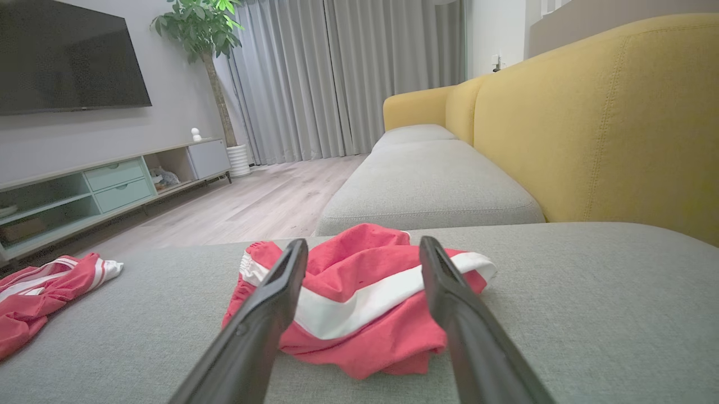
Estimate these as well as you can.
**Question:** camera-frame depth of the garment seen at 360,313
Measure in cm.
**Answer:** I'd say 21.5 cm.

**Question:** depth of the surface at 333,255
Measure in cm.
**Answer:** I'd say 29.9 cm.

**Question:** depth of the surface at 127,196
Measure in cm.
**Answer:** I'd say 197.5 cm.

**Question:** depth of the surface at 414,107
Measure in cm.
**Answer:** I'd say 277.4 cm.

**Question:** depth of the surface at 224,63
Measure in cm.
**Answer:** I'd say 364.4 cm.

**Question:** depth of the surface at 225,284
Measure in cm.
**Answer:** I'd say 37.2 cm.

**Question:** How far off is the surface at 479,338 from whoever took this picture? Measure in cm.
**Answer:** 6.9 cm or so.

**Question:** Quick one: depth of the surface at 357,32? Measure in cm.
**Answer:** The camera is 330.5 cm from the surface at 357,32.

